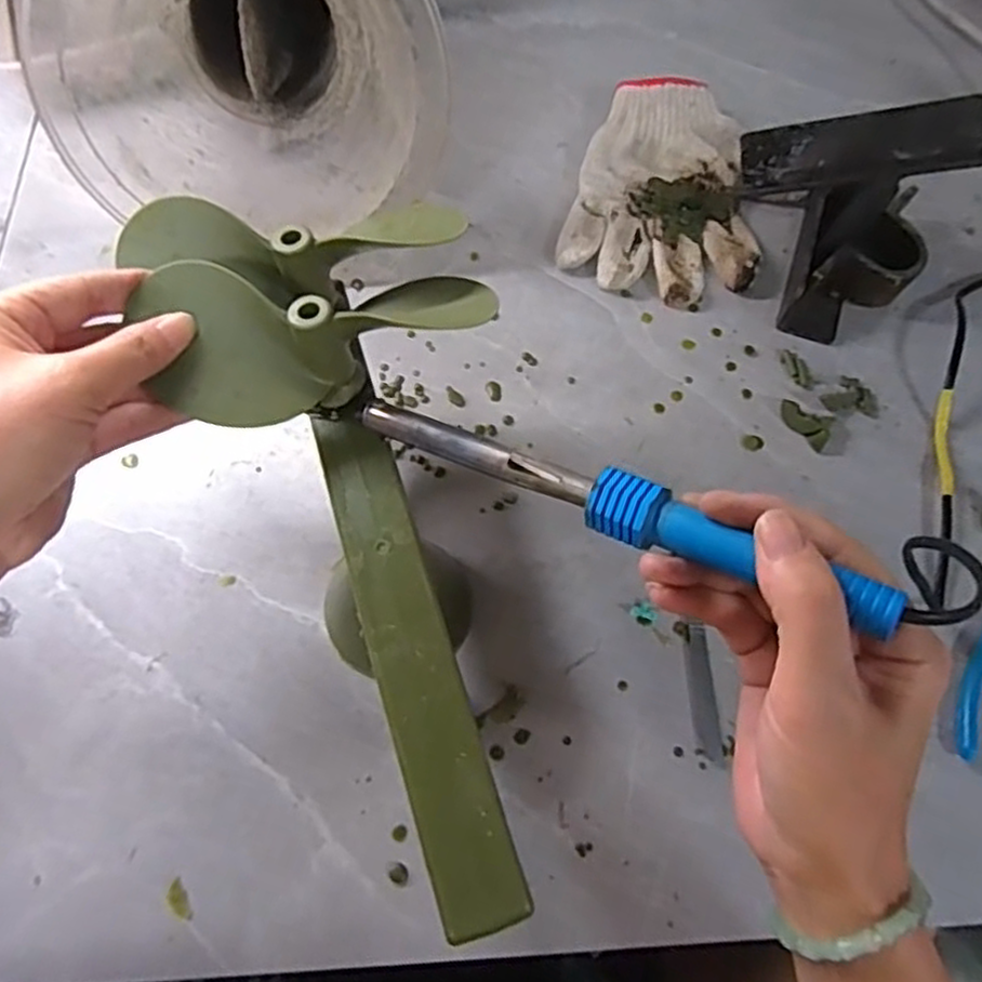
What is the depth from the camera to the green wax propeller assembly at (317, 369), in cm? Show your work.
Edges: (415, 203), (453, 945)
True size parallel to the image plane ~ 32.1 cm
Size in the image = sqrt((453 - 415)**2 + (945 - 203)**2) = 743 px
Focal length ~ 770 px
Distance = focal length * true size / size in the image = 770 * 32.1 / 743 = 33.3 cm
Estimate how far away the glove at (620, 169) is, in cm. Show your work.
Edges: (669, 75), (670, 308)
True size parallel to the image plane ~ 16.5 cm
Size in the image = sqrt((670 - 669)**2 + (308 - 75)**2) = 233 px
Distance = focal length * true size / size in the image = 770 * 16.5 / 233 = 54.5 cm
